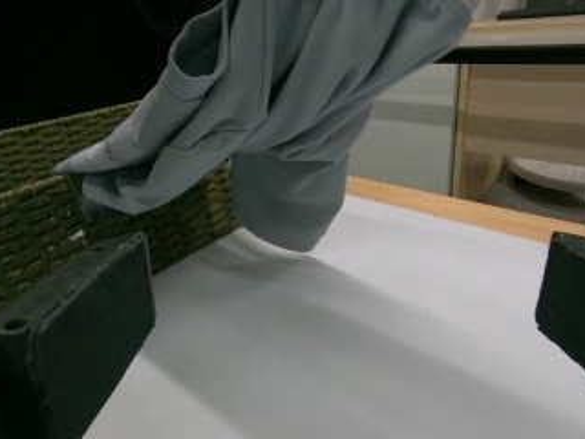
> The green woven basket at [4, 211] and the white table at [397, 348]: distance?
I get 29.8 cm.
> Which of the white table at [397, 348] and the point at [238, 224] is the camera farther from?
The point at [238, 224] is farther.
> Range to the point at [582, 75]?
The depth is 109.6 cm.
